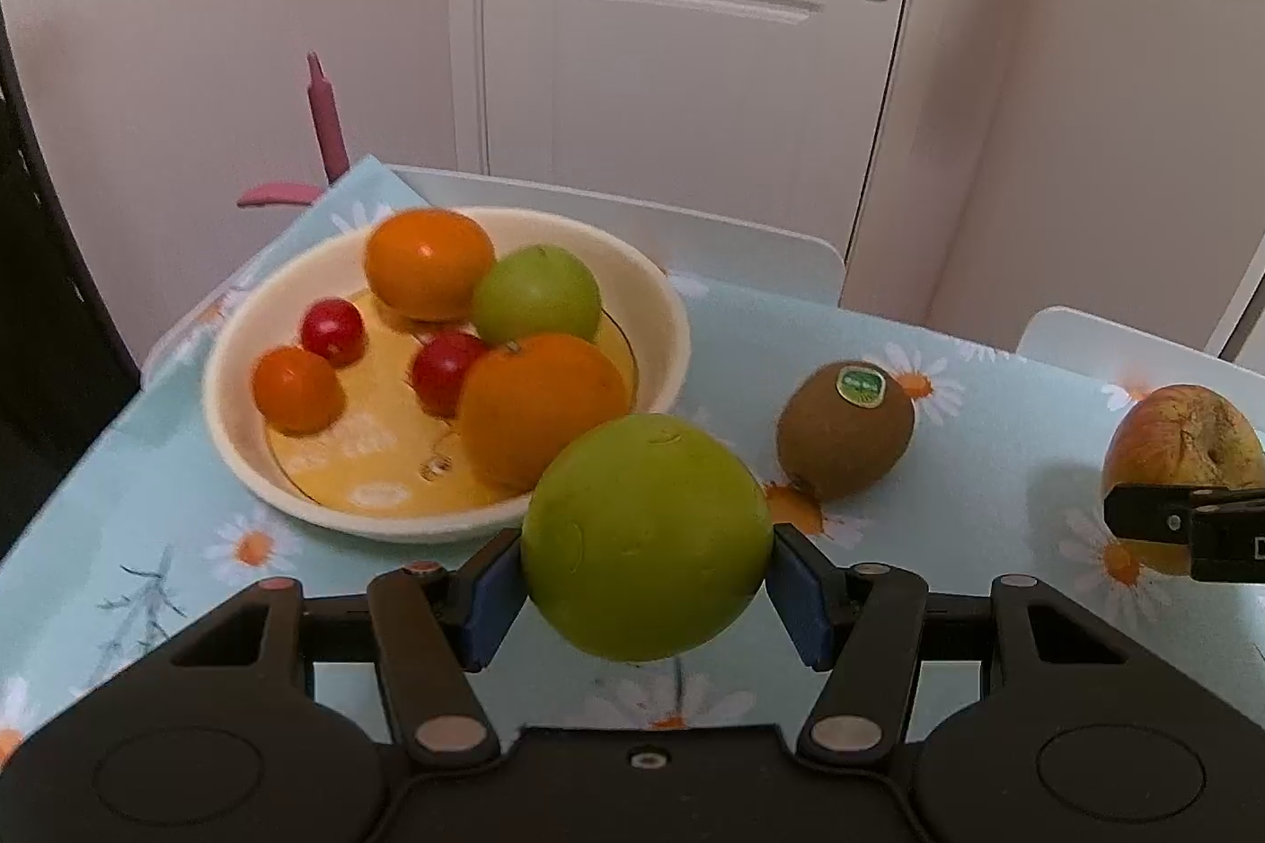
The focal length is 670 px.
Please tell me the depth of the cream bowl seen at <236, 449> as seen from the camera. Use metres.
The depth is 0.201 m.
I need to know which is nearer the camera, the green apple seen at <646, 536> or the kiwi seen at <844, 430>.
Going with the green apple.
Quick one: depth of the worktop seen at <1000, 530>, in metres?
Around 0.241 m.
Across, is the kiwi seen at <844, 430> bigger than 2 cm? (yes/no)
Yes.
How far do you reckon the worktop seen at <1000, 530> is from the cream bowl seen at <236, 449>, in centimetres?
approx 29.1 cm
